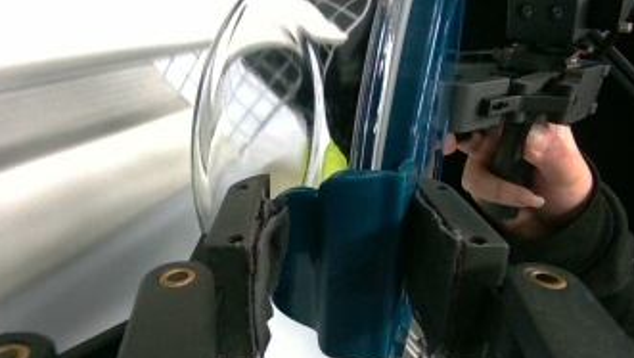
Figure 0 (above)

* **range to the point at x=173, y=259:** 344 millimetres.
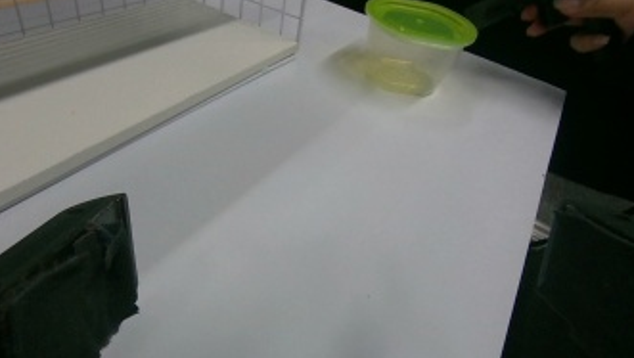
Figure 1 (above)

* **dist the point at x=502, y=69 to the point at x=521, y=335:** 367 millimetres.
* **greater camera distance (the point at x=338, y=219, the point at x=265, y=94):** The point at x=265, y=94.
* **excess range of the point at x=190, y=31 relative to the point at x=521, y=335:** 163 millimetres.
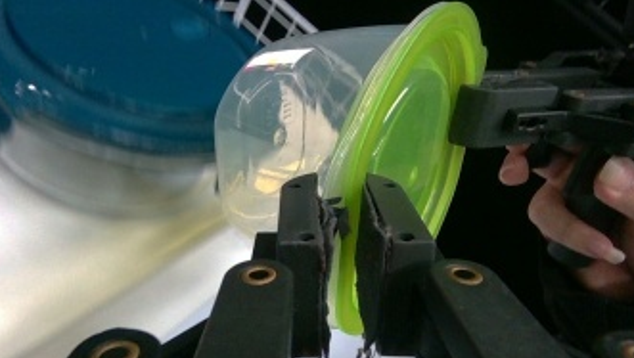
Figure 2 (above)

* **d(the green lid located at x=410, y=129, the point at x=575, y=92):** 67 millimetres.
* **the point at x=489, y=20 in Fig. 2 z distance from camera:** 1030 millimetres.
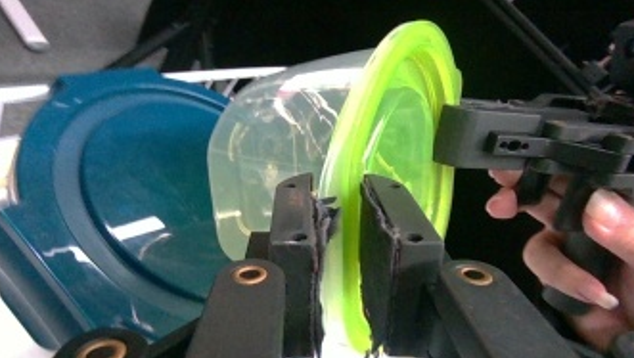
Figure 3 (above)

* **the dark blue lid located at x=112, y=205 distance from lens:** 143 millimetres.
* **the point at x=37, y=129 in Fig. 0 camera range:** 321 millimetres.
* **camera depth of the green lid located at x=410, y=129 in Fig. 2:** 166 millimetres.
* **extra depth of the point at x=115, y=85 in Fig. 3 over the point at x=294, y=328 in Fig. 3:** 105 millimetres.
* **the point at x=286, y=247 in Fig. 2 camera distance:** 75 millimetres.
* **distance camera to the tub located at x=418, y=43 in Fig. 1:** 360 millimetres.
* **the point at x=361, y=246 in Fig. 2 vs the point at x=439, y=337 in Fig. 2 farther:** The point at x=361, y=246 in Fig. 2.
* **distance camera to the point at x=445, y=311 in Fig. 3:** 65 millimetres.
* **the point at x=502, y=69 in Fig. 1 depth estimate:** 507 millimetres.
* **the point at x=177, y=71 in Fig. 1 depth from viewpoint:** 332 millimetres.
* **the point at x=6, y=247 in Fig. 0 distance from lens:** 255 millimetres.
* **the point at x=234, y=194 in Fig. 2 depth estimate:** 166 millimetres.
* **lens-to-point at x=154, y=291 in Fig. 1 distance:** 196 millimetres.
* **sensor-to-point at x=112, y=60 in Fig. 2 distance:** 189 millimetres.
